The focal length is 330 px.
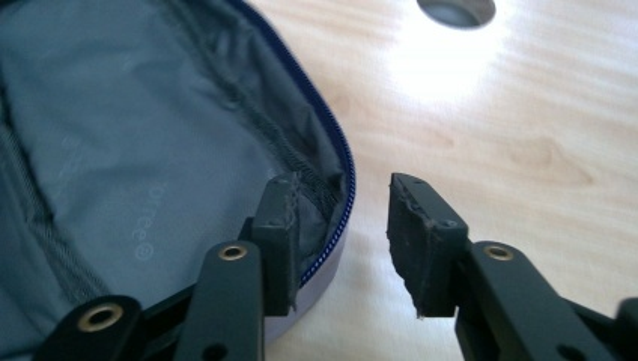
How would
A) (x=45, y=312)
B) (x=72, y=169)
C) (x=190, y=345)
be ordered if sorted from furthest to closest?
(x=72, y=169)
(x=45, y=312)
(x=190, y=345)

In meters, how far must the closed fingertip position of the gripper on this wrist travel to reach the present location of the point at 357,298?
0.043

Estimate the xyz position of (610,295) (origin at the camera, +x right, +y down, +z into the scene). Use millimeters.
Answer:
(119, 47, 133)

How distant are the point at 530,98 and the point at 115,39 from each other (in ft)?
0.739

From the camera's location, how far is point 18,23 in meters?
0.174

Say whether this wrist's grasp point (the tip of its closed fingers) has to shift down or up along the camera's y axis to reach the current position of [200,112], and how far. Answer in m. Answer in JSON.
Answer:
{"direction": "up", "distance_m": 0.040}

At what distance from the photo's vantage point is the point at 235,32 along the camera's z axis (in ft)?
0.561

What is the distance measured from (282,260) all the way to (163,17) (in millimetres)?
173

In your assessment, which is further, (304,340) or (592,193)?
(592,193)

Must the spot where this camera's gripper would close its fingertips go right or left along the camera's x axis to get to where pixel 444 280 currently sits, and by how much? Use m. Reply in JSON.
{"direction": "right", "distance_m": 0.020}

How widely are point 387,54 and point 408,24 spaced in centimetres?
2.9

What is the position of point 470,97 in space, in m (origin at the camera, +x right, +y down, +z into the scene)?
(0.081, -0.044, 0.173)

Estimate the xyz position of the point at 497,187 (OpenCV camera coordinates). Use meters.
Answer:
(0.083, 0.003, 0.151)

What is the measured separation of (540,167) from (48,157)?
22.2 cm

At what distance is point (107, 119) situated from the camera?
6.03 inches

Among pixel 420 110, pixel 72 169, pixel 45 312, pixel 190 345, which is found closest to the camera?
pixel 190 345

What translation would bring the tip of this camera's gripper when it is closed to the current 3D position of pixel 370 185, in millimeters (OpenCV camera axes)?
(15, -4, 36)

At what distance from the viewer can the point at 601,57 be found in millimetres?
190

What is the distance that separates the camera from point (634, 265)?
139 millimetres

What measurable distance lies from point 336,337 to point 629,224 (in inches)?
5.55

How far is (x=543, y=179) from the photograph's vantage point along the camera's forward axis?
6.06 inches

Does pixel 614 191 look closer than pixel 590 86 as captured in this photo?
Yes

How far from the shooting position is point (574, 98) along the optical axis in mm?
176

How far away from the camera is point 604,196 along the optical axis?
0.152m

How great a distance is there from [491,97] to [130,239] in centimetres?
18.2

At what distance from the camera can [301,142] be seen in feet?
0.479

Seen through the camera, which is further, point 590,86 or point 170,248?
point 590,86
